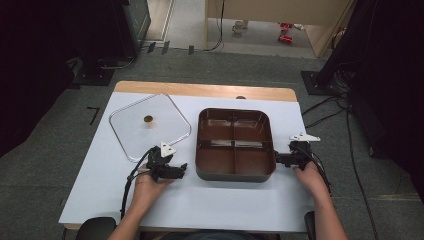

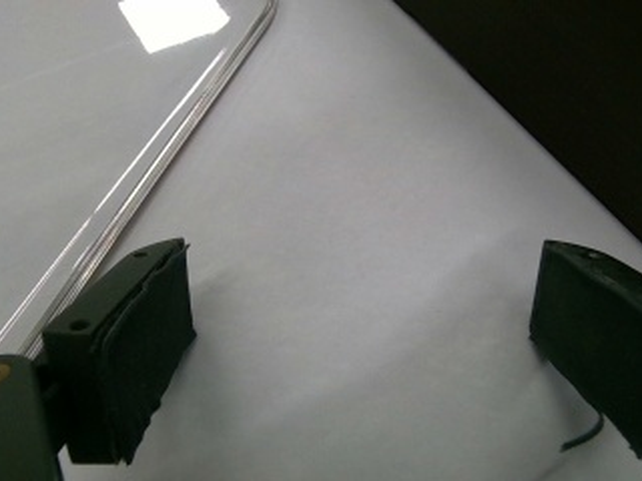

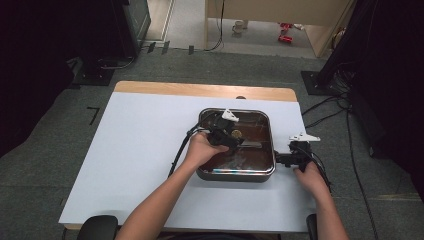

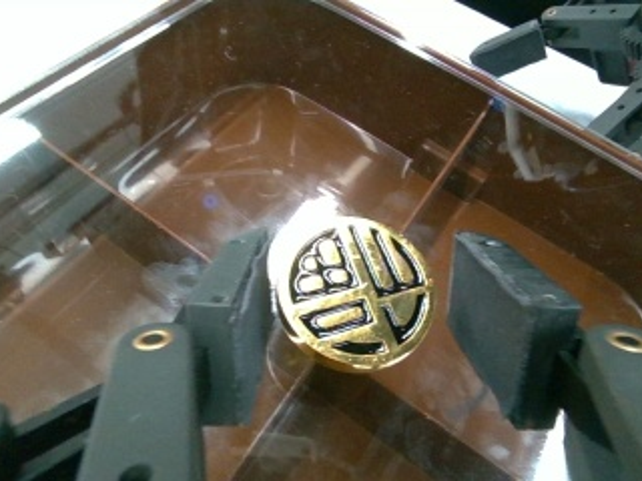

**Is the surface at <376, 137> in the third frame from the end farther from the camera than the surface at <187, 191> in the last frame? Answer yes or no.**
No

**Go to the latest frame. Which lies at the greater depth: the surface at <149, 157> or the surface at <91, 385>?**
The surface at <149, 157>

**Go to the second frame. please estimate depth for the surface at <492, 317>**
10.5 centimeters

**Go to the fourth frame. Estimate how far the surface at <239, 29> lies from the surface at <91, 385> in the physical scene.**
16.7 centimeters

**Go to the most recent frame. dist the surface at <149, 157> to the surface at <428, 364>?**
15.4 centimeters

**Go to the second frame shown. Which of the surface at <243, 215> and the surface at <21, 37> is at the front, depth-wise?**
The surface at <243, 215>

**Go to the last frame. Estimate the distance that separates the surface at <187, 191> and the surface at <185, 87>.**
5.1 centimeters

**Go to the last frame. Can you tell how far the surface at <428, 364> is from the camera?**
17.2 centimeters

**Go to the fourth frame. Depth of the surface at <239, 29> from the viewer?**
20.7 centimeters

